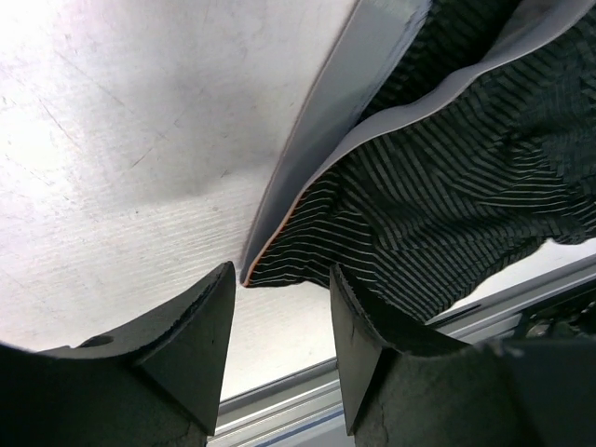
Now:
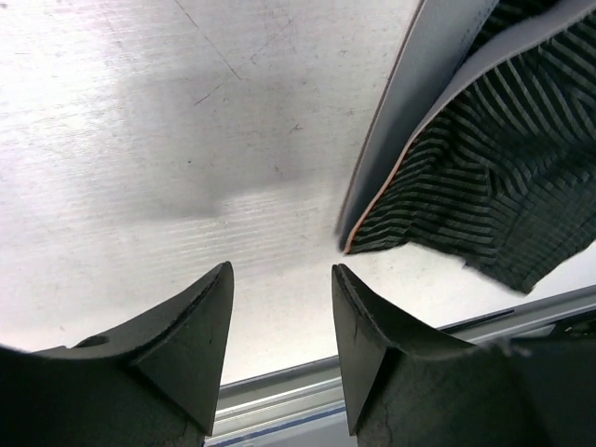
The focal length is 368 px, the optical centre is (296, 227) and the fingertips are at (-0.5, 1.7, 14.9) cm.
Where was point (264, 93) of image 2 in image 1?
[192, 148]
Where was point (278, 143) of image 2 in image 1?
[213, 187]
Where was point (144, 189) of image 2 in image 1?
[100, 240]
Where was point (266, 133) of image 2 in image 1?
[200, 180]
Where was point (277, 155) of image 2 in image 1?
[214, 197]
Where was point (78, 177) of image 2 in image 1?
[40, 237]
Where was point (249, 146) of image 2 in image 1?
[187, 193]
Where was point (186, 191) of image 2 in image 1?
[138, 237]
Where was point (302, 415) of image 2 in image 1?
[291, 428]
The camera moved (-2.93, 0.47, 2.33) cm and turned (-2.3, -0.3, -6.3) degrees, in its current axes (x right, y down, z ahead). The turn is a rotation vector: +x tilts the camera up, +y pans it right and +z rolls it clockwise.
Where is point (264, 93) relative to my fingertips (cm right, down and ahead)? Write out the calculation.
Same point in image 1: (192, 148)
Lens distortion: small
With the camera's turn undone = (192, 148) rotated by (2.3, 0.3, 6.3) degrees = (203, 122)
Disparity in x = 203 - 264 = -61 px
Pixels from centre = 203 - 296 = -93 px
Depth = (focal length * move right - pixels from centre * move ahead) / disparity = (368 * (-2.93) - (-93) * 2.33) / (-61) = (-1078.24 - (-216.69)) / (-61) = -861.55 / (-61) = 14.1 cm
Right of the camera = (x - centre x) * depth / focal length = (264 - 296) * 14.1 / 368 = -1.2 cm
Down from the camera = (y - centre y) * depth / focal length = (93 - 227) * 14.1 / 368 = -5.1 cm
Offset = (right, down, depth) - fingertips = (-1.2, -5.1, 14.1) - (-0.5, 1.7, 14.9) = (-0.7, -6.8, -0.8) cm
Between the fingers? no
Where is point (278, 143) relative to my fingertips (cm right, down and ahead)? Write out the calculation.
Same point in image 1: (213, 187)
Lens distortion: small
With the camera's turn undone = (213, 187) rotated by (2.3, 0.3, 6.3) degrees = (220, 163)
Disparity in x = 220 - 278 = -58 px
Pixels from centre = 220 - 296 = -76 px
Depth = (focal length * move right - pixels from centre * move ahead) / disparity = (368 * (-2.93) - (-76) * 2.33) / (-58) = (-1078.24 - (-177.08)) / (-58) = -901.16 / (-58) = 15.5 cm
Right of the camera = (x - centre x) * depth / focal length = (278 - 296) * 15.5 / 368 = -0.8 cm
Down from the camera = (y - centre y) * depth / focal length = (143 - 227) * 15.5 / 368 = -3.5 cm
Offset = (right, down, depth) - fingertips = (-0.8, -3.5, 15.5) - (-0.5, 1.7, 14.9) = (-0.3, -5.2, 0.6) cm
Between the fingers? no
